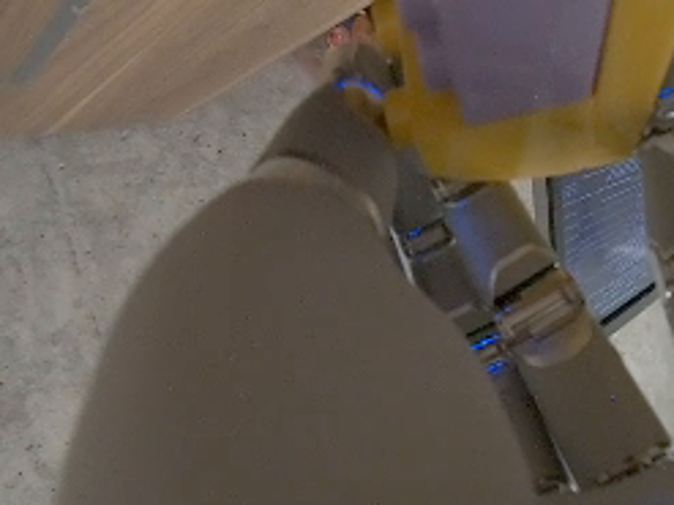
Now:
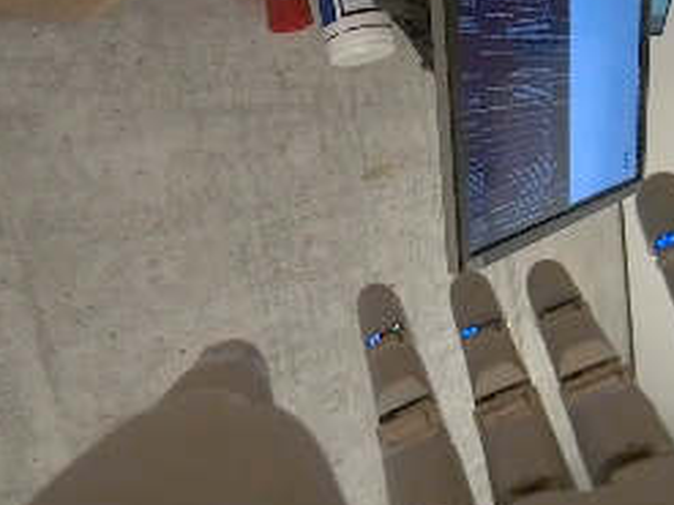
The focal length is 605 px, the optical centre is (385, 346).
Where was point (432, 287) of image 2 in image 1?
hidden
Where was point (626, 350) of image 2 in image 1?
out of view
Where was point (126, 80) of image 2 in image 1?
[209, 170]
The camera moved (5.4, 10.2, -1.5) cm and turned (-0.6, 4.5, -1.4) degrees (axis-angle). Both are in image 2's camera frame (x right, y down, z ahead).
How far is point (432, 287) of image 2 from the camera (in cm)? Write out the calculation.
Same point in image 1: hidden, so can't triangulate
Estimated depth ~ 142.0 cm
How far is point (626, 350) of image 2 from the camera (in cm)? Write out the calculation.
Same point in image 1: out of view, so can't triangulate
Estimated depth ~ 228.7 cm
